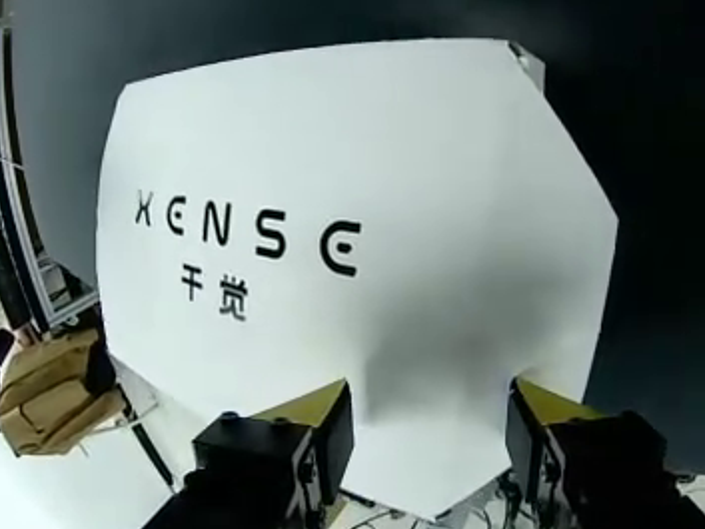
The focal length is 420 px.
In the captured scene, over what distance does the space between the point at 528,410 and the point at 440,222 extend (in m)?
0.053

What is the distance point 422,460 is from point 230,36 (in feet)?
0.672

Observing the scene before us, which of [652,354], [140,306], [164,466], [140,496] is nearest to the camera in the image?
[652,354]

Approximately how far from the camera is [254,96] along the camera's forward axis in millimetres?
140

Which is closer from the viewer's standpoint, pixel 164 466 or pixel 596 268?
pixel 596 268

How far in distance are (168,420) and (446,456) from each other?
3.180 metres

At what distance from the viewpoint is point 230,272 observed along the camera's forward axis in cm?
15.1

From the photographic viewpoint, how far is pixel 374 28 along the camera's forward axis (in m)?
0.146

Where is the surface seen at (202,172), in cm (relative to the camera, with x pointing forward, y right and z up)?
(15.7, -6.0, 3.5)

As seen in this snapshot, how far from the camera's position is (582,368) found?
0.355ft

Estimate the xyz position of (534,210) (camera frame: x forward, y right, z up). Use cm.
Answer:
(10.0, 4.6, 1.4)

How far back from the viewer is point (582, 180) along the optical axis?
96 mm

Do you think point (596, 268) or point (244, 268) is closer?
point (596, 268)

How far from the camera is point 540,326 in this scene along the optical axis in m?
0.105

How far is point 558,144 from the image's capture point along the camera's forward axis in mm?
95

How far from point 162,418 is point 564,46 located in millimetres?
3359

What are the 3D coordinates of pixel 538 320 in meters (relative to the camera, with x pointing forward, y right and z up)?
(0.105, 0.050, -0.016)

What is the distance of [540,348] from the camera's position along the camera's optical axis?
0.350ft

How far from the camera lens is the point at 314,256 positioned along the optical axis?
0.423ft

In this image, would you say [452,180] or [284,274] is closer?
[452,180]

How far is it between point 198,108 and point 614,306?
0.598ft

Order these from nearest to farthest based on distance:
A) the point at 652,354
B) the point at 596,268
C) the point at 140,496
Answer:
the point at 596,268, the point at 652,354, the point at 140,496

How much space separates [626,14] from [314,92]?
10.5 centimetres
